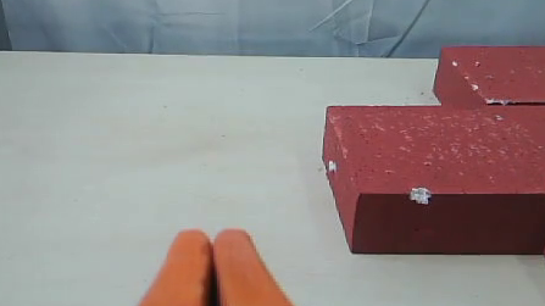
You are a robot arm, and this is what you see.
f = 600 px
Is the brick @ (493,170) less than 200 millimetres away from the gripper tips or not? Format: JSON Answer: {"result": false}
